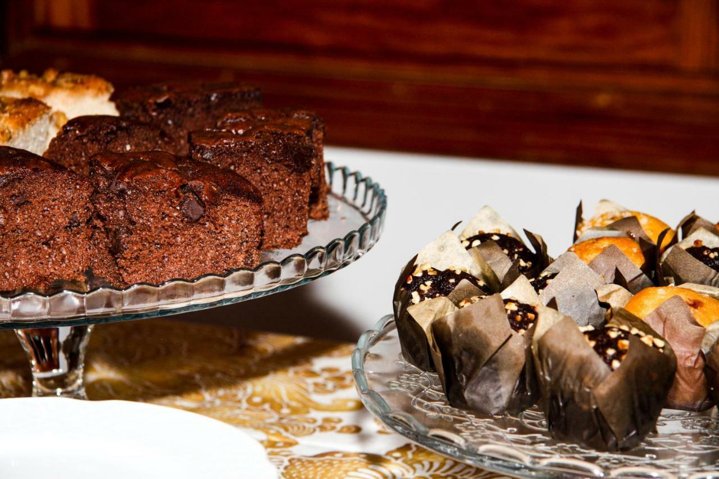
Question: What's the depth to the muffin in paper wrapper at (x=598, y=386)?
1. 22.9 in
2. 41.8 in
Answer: 1.

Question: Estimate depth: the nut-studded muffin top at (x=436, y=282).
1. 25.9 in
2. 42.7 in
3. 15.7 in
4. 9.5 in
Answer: 1.

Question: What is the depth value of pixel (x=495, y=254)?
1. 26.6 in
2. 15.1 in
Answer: 1.

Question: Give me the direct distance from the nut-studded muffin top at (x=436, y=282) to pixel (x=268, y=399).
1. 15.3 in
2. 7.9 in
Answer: 2.

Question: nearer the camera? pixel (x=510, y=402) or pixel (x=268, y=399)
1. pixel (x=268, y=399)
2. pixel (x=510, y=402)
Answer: 2.

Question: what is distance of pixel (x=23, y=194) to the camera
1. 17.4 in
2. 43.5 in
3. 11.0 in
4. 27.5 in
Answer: 4.

